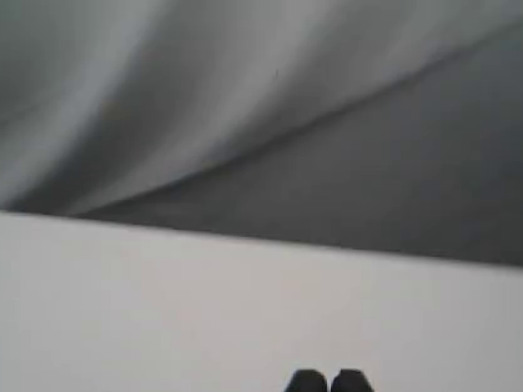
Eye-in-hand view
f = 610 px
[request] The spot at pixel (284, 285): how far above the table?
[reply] Approximately 0.000 m
